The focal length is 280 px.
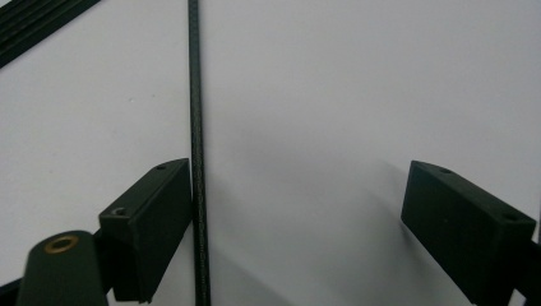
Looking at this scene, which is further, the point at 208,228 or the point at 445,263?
the point at 208,228

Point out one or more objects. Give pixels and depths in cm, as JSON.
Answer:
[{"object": "rod", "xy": [197, 153], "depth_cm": 11.7}]

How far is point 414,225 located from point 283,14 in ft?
0.41

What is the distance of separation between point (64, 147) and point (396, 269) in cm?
14.1

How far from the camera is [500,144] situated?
12.4 cm

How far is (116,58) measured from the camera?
137 millimetres

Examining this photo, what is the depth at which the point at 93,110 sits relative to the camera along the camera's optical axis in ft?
0.41

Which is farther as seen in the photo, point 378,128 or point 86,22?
point 86,22

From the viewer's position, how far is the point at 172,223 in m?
0.08

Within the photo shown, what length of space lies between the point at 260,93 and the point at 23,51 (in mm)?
120

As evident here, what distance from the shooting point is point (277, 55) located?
14.1cm

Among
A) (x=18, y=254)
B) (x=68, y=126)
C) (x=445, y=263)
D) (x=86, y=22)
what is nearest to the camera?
(x=445, y=263)

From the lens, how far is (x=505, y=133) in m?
0.13

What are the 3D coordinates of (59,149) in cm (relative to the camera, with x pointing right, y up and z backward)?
(-8.8, 0.1, -11.6)

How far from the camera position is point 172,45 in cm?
14.2

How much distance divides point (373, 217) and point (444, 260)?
1.42 inches

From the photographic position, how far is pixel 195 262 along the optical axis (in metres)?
0.10

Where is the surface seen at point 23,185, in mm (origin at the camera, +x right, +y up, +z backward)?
(-97, -13, -109)
